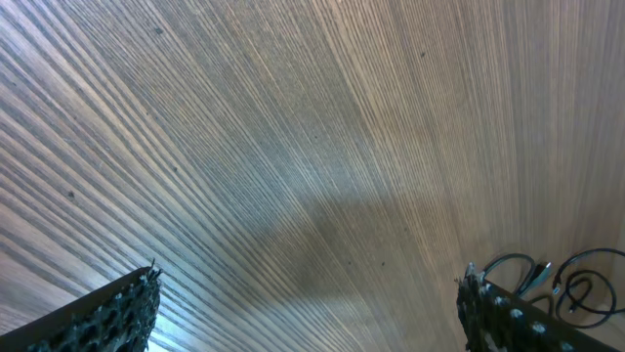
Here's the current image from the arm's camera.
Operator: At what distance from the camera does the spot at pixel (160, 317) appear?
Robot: ~249 millimetres
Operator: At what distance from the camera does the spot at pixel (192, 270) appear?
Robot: ~244 millimetres
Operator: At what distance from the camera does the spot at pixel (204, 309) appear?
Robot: ~265 millimetres
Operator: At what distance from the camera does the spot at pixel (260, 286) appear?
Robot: ~279 millimetres
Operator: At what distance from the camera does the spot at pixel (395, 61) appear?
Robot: ~243 millimetres
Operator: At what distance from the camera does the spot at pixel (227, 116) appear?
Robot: ~207 millimetres
